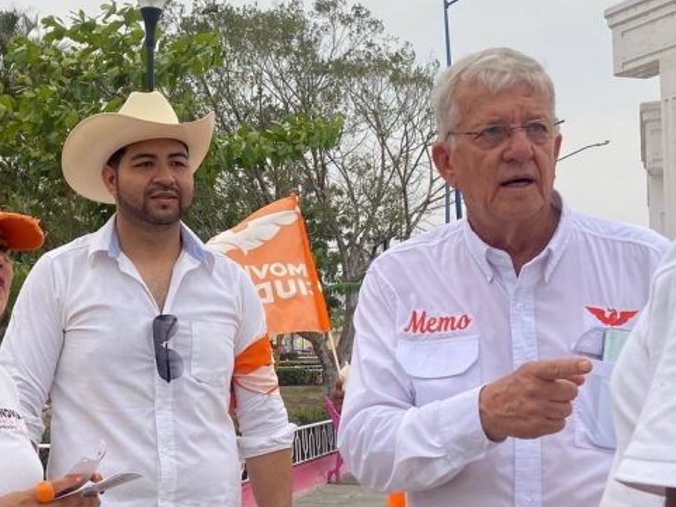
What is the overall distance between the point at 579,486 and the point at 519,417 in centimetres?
36

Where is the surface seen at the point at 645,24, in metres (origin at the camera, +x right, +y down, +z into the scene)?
(2.98, -2.22, 10.39)

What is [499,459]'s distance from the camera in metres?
2.29

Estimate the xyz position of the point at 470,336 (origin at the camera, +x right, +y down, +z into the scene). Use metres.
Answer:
(0.30, 0.19, 2.40)

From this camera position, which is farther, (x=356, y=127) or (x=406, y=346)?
(x=356, y=127)

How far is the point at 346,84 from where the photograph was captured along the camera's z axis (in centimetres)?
2334

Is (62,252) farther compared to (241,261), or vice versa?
(241,261)

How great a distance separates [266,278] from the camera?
8082mm

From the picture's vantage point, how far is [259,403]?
143 inches

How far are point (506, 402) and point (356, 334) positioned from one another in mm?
624

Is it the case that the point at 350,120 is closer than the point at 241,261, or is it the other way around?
the point at 241,261

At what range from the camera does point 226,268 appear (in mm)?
3635

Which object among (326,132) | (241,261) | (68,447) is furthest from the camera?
(326,132)

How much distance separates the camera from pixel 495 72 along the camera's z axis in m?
2.43

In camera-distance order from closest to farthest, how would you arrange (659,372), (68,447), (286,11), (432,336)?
(659,372) → (432,336) → (68,447) → (286,11)

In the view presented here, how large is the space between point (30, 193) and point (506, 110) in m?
11.8

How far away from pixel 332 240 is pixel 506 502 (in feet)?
74.3

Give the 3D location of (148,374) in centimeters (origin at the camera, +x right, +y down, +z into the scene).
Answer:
(-60, 38, 328)

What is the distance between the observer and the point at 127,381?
325cm

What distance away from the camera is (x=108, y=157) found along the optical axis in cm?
372

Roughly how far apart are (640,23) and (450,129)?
8.64 meters

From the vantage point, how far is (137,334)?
3.29 meters

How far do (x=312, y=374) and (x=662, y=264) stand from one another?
118 ft
